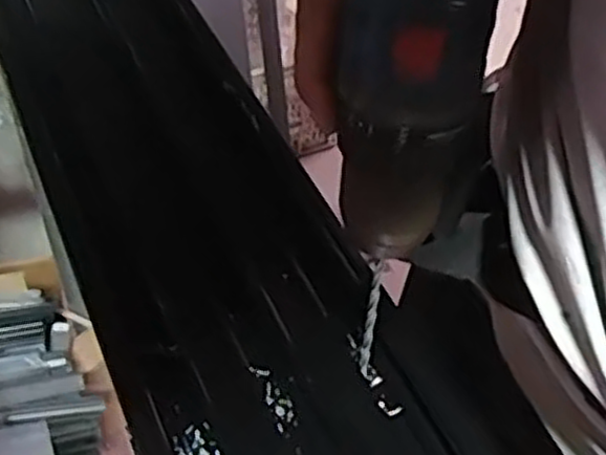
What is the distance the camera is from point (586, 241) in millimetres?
298

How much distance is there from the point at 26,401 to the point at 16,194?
3.218 ft

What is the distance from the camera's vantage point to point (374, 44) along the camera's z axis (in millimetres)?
265

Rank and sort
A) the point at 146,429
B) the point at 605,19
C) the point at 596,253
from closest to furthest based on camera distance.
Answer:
the point at 605,19 → the point at 596,253 → the point at 146,429

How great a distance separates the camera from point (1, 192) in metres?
1.668

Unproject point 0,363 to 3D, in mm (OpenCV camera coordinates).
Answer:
(-329, 147, 824)

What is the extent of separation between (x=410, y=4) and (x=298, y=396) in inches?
7.86

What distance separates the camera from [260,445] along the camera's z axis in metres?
0.356

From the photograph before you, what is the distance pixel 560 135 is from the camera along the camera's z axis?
30.0 centimetres

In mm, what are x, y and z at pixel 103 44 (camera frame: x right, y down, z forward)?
(-147, -134, 555)

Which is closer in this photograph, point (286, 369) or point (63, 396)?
point (286, 369)

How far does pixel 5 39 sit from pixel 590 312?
431 millimetres

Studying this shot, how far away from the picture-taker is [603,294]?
0.299 meters

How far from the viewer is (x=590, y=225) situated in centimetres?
29.4

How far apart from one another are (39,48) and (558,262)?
0.398 m

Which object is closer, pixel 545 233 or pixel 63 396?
pixel 545 233

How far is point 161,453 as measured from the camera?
1.147 feet

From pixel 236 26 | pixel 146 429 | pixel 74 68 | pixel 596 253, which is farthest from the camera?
pixel 236 26

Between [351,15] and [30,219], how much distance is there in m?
1.479

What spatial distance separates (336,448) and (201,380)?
0.233 feet

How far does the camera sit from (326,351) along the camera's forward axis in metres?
0.387

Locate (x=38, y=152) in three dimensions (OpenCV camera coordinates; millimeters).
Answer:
(-167, -47, 477)
